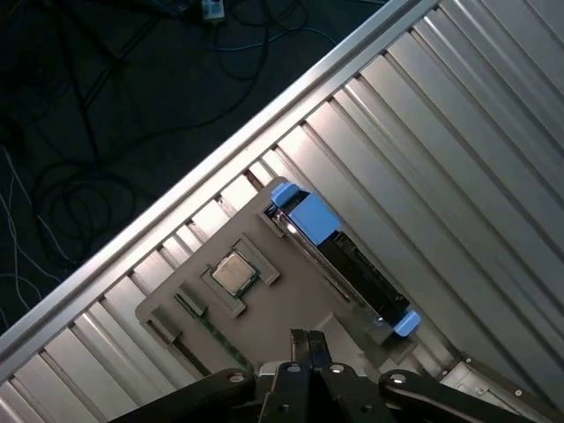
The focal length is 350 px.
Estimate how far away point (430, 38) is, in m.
0.38
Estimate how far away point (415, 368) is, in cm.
36.7
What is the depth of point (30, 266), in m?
1.17
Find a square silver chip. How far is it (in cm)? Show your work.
Position in the image: (233, 272)
Edges: (221, 260), (246, 285)
Size in pixels = sqrt((246 - 221)**2 + (285 - 260)**2) = 35 px
True size ~ 3.5 cm
Depth = focal length * true size / size in pixels = 350 * 3.5 / 35 = 35.0 cm
